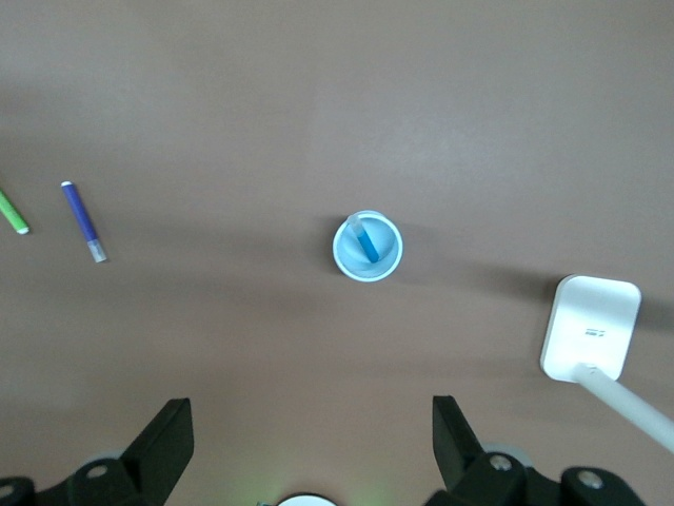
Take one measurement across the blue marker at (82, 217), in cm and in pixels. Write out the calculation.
Physical size ≈ 13.1 cm
Edge pixels: (66, 181), (101, 260)
Apparent size = √((101 - 66)² + (260 - 181)²) = 86 px
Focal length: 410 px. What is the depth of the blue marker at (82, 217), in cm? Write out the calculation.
Depth = focal length × physical size / apparent size = 410 × 13.1 / 86 = 62.5 cm
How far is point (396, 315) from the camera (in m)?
0.64
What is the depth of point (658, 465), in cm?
65.7
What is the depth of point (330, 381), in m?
0.66
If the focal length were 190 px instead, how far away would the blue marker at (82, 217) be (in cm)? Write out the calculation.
Depth = focal length × physical size / apparent size = 190 × 13.1 / 86 = 28.9 cm
